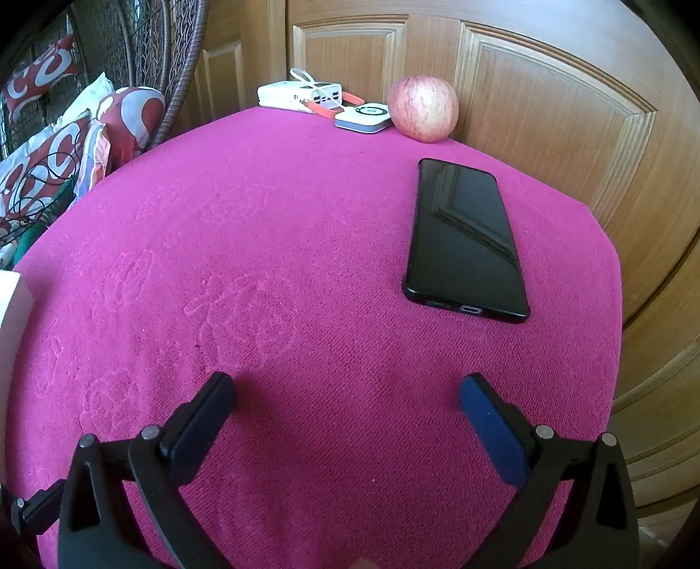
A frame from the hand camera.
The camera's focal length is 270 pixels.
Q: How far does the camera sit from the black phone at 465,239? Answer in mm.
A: 154 mm
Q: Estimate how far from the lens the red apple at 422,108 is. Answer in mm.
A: 223 mm
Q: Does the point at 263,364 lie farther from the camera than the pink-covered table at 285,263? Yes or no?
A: No
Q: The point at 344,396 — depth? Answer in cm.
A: 11.1 cm
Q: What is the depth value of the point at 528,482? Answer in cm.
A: 4.3 cm
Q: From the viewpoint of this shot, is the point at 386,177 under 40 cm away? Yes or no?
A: Yes
